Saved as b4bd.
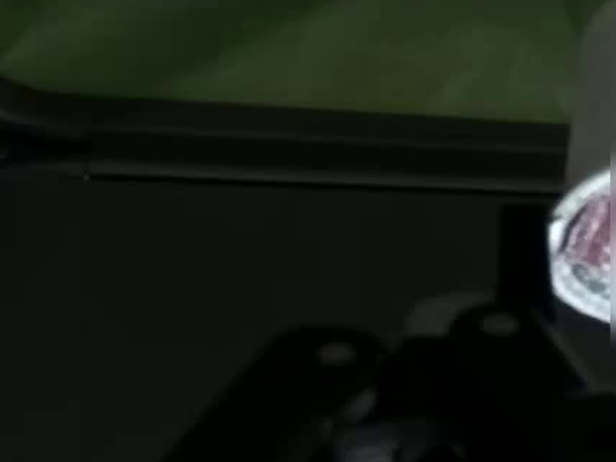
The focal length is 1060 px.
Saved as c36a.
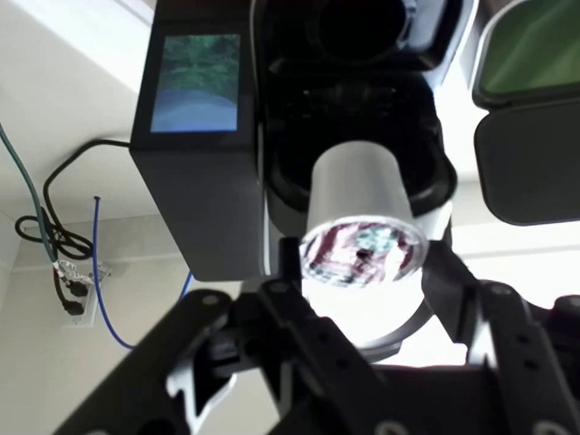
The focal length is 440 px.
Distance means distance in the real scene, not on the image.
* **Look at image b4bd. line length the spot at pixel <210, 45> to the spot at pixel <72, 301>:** 66 mm
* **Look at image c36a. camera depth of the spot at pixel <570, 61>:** 406 mm
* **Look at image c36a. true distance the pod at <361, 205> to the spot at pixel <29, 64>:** 632 mm
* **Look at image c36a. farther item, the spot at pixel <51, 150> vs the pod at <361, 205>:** the spot at pixel <51, 150>
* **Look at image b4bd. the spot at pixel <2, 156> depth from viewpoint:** 234 mm
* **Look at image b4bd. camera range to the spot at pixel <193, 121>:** 239 mm
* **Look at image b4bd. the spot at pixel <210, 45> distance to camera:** 247 mm
